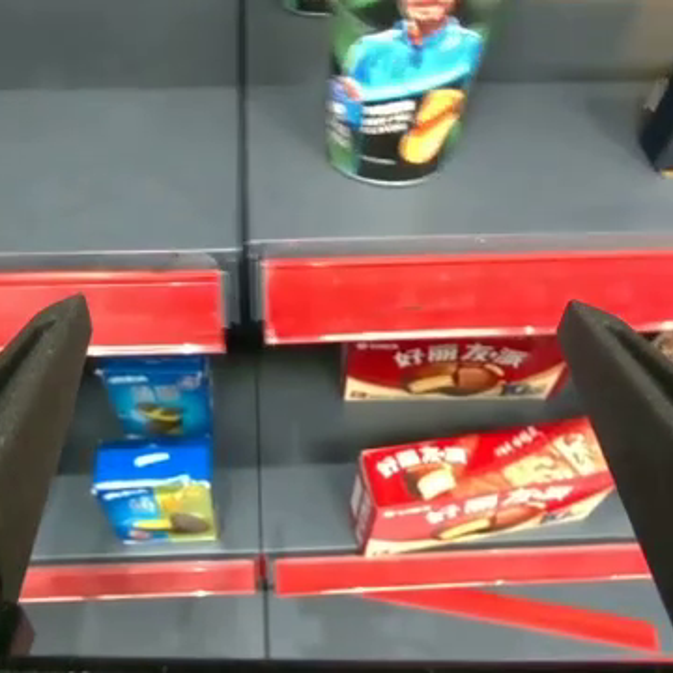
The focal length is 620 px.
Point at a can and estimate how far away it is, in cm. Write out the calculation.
Location: (406, 43)
Endpoints: (329, 87), (469, 93)
Apparent span = sqrt((469 - 329)^2 + (93 - 87)^2) = 140 px
Physical span: about 6.8 cm
Depth = focal length * physical span / apparent span = 620 * 6.8 / 140 = 30.1 cm
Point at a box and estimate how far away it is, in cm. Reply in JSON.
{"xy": [468, 486], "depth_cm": 52.6}
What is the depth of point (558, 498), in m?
0.554
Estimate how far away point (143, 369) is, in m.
0.560
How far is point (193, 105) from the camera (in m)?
0.361
